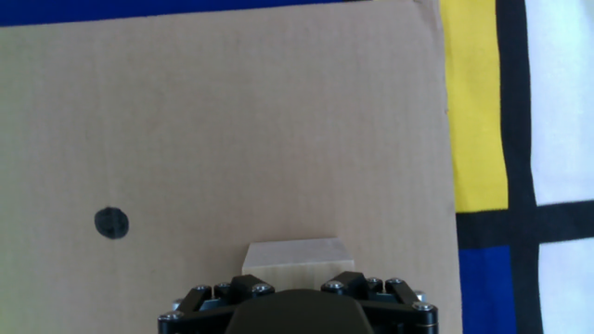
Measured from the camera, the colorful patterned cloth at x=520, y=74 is 28.7 cm away.
